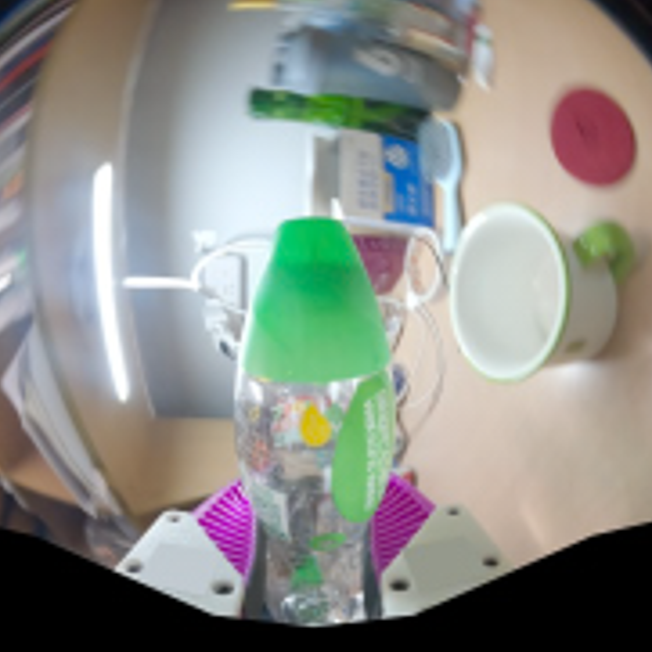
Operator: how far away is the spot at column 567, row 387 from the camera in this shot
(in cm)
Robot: Close to 18.3 cm.
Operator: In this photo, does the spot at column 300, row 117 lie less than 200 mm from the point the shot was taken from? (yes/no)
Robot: No.
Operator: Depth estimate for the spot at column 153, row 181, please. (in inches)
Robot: The depth is 20.0 in.
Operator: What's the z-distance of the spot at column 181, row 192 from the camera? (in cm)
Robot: Depth: 53.1 cm.
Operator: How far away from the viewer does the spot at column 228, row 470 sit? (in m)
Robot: 0.521 m.
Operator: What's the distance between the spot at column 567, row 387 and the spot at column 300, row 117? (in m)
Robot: Somewhere around 0.422 m.
